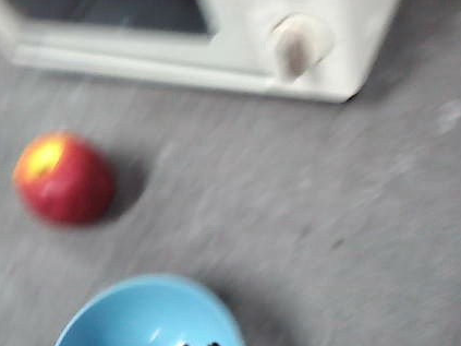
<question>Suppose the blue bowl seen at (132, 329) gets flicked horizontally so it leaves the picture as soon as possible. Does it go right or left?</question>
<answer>left</answer>
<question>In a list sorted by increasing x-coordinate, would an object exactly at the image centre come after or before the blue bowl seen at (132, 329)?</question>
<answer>after</answer>
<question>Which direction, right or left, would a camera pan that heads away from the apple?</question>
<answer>right</answer>
